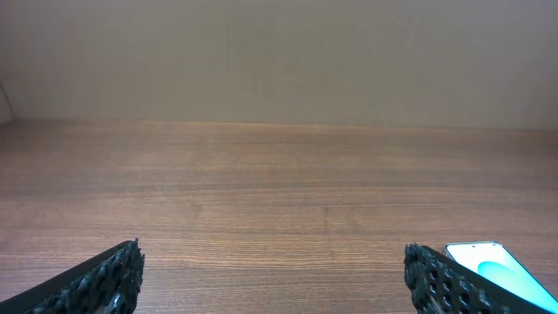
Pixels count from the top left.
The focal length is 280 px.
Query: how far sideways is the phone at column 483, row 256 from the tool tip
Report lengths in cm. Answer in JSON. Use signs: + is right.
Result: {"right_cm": 22.8}
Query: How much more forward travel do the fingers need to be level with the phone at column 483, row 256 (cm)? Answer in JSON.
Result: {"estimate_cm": 16.1}
